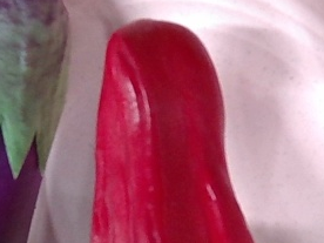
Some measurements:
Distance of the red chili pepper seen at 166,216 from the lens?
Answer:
It's roughly 102 millimeters from the lens.
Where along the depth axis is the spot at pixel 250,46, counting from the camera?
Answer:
Roughly 149 millimeters from the viewpoint.
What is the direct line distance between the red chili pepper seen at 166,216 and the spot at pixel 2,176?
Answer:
Roughly 59 millimeters.
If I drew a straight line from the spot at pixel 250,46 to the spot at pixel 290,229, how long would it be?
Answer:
Around 66 millimeters.
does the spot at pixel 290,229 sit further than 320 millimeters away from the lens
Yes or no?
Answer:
No
